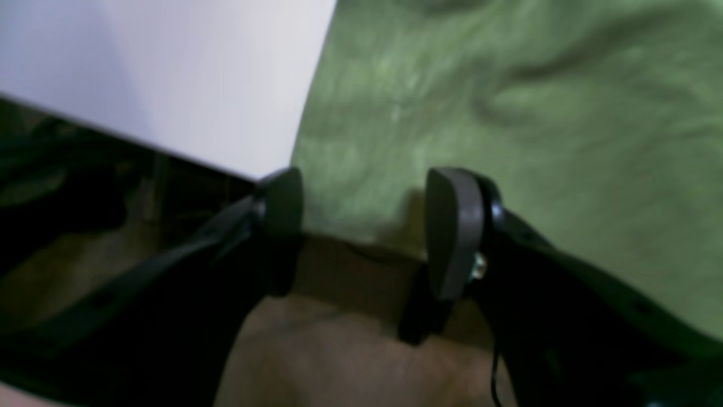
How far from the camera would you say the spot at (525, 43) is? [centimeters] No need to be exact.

12 cm

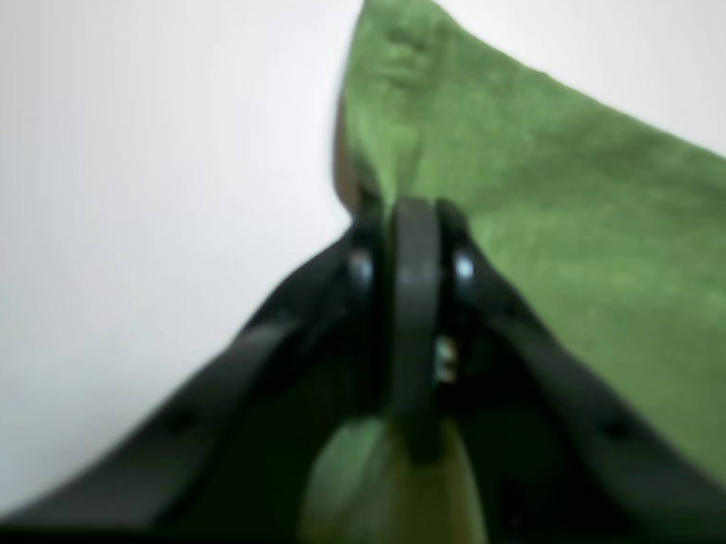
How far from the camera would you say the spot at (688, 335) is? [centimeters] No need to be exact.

13 cm

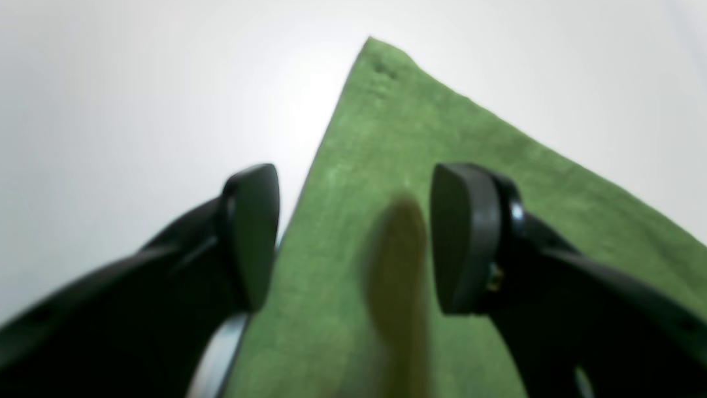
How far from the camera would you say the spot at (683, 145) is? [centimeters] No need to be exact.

18 cm

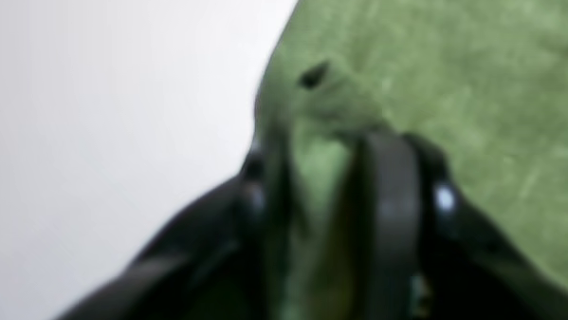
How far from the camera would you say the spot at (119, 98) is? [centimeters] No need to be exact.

13 cm

